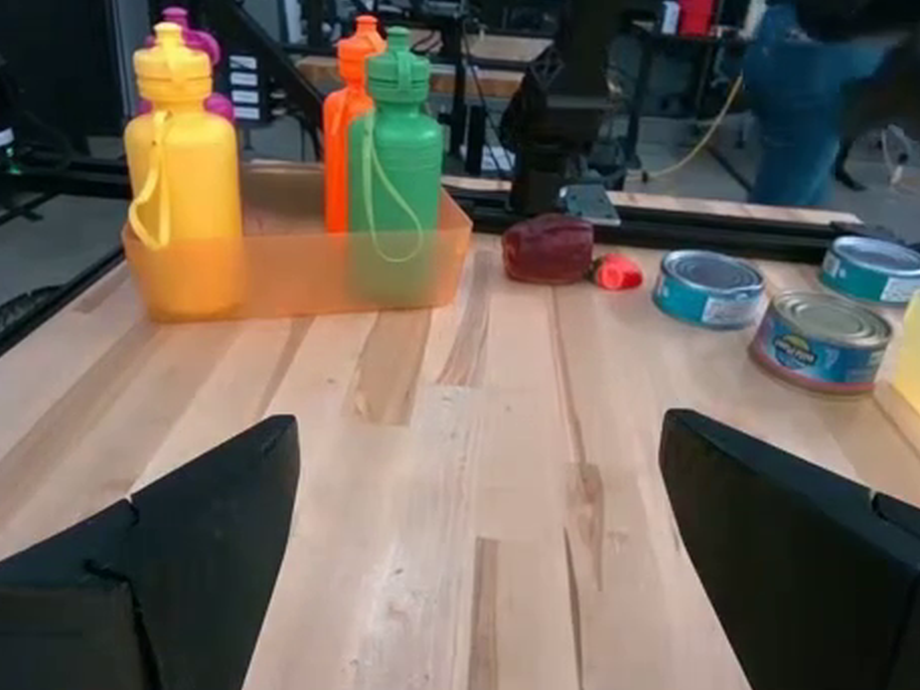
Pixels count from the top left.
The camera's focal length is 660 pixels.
Determine whether the food can at (820, 345) is within 0.85 metres of the end-effector fingertips. Yes
Does the lid at (399, 69) lie left or right of the jaws? Left
How much up-down offset separates the lid at (399, 69) from the TCP's approach line in the tool frame? Up 0.071 metres
